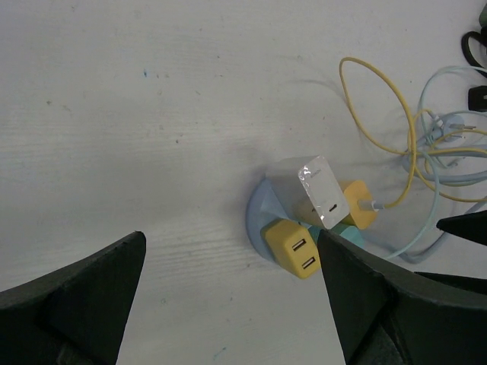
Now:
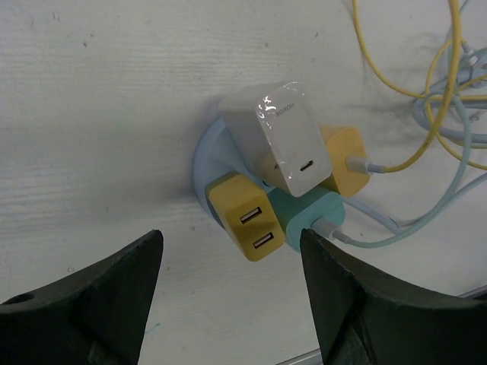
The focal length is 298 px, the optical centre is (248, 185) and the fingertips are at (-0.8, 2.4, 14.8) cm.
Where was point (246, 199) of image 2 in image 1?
[294, 233]
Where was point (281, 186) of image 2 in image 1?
[315, 223]
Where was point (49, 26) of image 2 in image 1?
[156, 133]
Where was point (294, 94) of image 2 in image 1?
[320, 163]
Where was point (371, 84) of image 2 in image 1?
[367, 147]
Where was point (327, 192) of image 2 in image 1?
[347, 226]
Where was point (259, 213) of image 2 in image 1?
[304, 243]
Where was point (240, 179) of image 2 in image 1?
[285, 222]
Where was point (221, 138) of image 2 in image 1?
[268, 196]
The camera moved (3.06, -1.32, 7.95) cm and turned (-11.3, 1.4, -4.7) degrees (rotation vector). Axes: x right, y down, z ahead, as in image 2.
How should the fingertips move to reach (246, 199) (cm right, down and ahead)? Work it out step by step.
Match in image 1: (294, 233)
Lens distortion: small
Corrected for the turn = (294, 233) rotated by (11.3, -1.4, 4.7) degrees = (284, 177)
Parallax in x = 284 - 246 = 38 px
Pixels from centre = 284 - 248 = 36 px
Depth = (focal length * move right - pixels from centre * move ahead) / parallax = (298 * 3.06 - 36 * 7.95) / 38 = (911.88 - 286.2) / 38 = 625.68 / 38 = 16.5 cm
Right of the camera = (x - centre x) * depth / focal length = (246 - 248) * 16.5 / 298 = -0.1 cm
Down from the camera = (y - centre y) * depth / focal length = (199 - 185) * 16.5 / 298 = 0.8 cm
Offset = (right, down, depth) - fingertips = (-0.1, 0.8, 16.5) - (-0.8, 2.4, 14.8) = (0.7, -1.6, 1.7) cm
Between the fingers? no
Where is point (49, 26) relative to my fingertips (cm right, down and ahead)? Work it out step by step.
Match in image 1: (156, 133)
Lens distortion: small
Corrected for the turn = (156, 133) rotated by (11.3, -1.4, 4.7) degrees = (150, 60)
Parallax in x = 150 - 49 = 101 px
Pixels from centre = 150 - 248 = -98 px
Depth = (focal length * move right - pixels from centre * move ahead) / parallax = (298 * 3.06 - (-98) * 7.95) / 101 = (911.88 - (-779.1)) / 101 = 1690.98 / 101 = 16.7 cm
Right of the camera ≈ -11.4 cm
Down from the camera ≈ -9.0 cm
Offset = (right, down, depth) - fingertips = (-11.4, -9.0, 16.7) - (-0.8, 2.4, 14.8) = (-10.6, -11.4, 1.9) cm
Between the fingers? no
